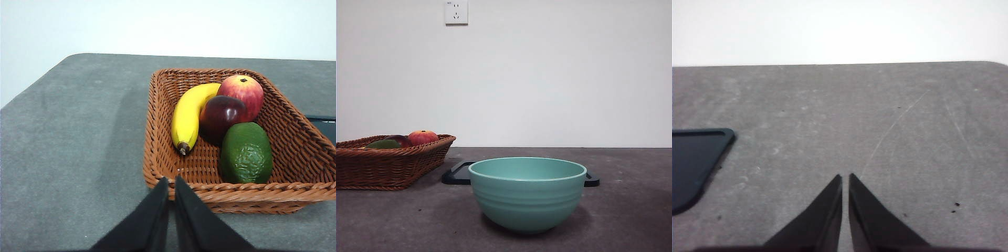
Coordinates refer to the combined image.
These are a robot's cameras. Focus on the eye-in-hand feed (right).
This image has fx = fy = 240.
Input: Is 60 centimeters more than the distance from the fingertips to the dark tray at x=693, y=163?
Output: yes
